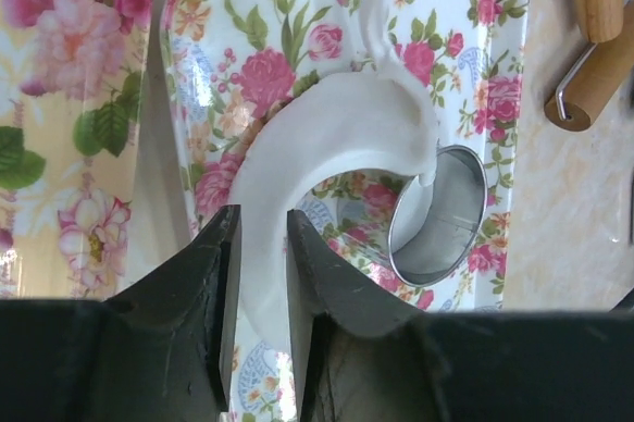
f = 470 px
Q: Suppose the picture is rotated 270 degrees clockwise. Is the brown wooden handle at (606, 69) then in the bottom or top half?
A: top
Q: If the camera had to dodge the brown wooden handle, which way should it dodge, left or right?
A: left
